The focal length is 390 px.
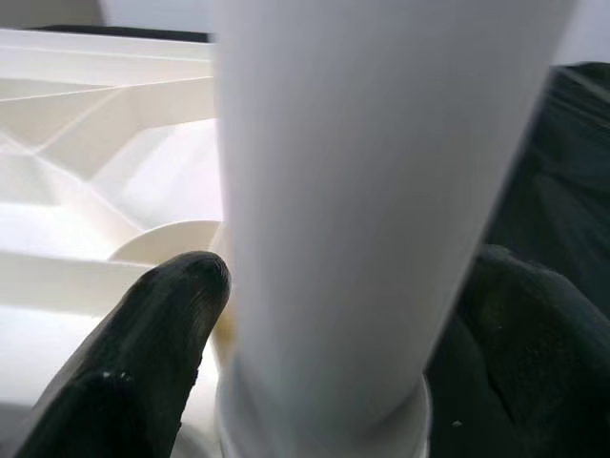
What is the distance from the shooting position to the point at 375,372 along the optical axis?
0.067 m

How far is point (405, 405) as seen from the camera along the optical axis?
78mm

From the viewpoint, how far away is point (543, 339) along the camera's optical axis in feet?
0.224

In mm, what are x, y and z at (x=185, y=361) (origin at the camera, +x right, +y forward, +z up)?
(-21, 67, -24)

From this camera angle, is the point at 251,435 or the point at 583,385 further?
the point at 251,435

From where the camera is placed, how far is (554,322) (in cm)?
6.5

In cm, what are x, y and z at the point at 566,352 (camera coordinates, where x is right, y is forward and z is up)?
(4.3, 6.3, -2.1)

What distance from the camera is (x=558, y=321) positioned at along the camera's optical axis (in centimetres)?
6.4

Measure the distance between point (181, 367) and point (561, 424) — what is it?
6.1 centimetres

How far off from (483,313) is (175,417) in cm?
6.0

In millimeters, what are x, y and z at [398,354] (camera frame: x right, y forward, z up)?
(17, 70, -24)

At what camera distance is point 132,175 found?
0.270 meters

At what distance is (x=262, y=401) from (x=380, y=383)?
0.023m

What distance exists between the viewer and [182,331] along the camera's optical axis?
0.069 metres

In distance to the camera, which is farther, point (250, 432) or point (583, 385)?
point (250, 432)

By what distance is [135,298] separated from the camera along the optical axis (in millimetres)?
70

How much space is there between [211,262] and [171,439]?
35 mm

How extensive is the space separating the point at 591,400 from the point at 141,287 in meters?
0.076

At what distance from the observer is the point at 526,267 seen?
0.231ft

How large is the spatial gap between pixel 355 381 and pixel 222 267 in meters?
0.041
